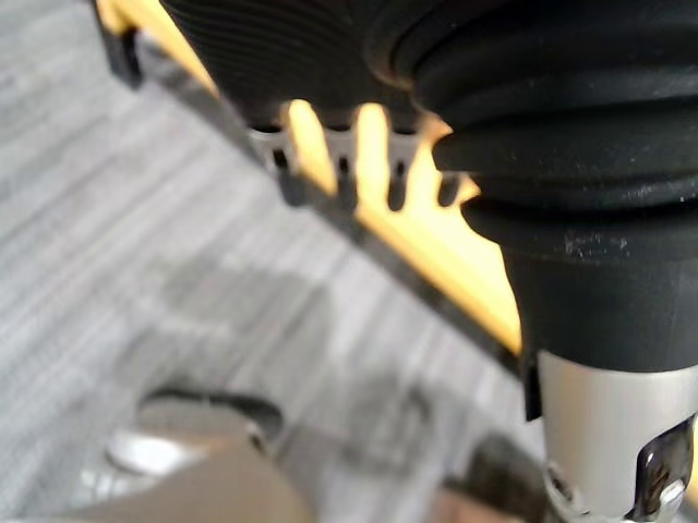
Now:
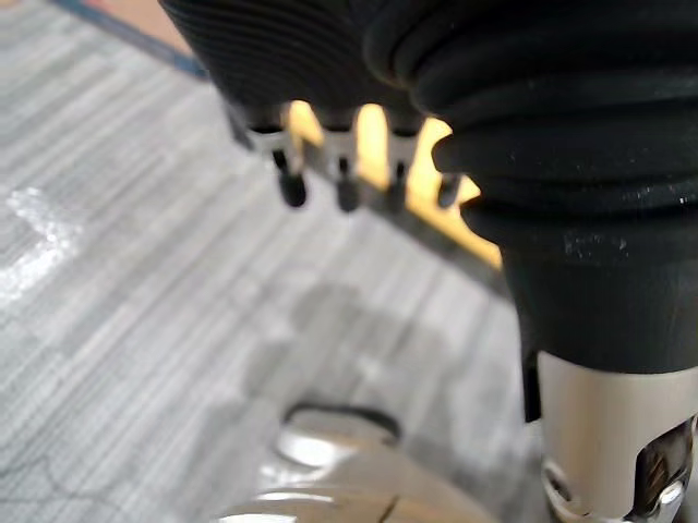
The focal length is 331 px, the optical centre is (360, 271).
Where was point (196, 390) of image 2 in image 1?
[27, 369]
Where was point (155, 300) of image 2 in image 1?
out of view
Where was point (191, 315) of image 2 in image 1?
[29, 277]
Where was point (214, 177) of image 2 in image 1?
[81, 113]
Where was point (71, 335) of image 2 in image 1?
out of view
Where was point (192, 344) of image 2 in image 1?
[26, 313]
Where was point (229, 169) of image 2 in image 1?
[104, 107]
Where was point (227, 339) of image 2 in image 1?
[76, 309]
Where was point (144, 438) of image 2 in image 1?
out of view
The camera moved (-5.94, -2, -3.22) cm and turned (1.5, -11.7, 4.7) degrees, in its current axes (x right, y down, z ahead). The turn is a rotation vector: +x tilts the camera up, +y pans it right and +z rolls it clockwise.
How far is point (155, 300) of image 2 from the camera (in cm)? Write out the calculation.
Match in image 1: out of view, so can't triangulate
Depth by eye ~ 54.4 cm
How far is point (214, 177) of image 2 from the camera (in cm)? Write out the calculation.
Match in image 1: (81, 113)
Lens distortion: small
With the camera's turn undone = (81, 113) rotated by (-1.5, 11.7, -4.7) degrees = (173, 161)
Shift in x = 173 - 214 = -41 px
Pixels from centre = 173 - 360 = -187 px
Depth = (focal length * move right - pixels from centre * move ahead) / shift = (331 * (-5.94) - (-187) * (-3.22)) / (-41) = (-1966.14 - 602.14) / (-41) = -2568.28 / (-41) = 62.6 cm
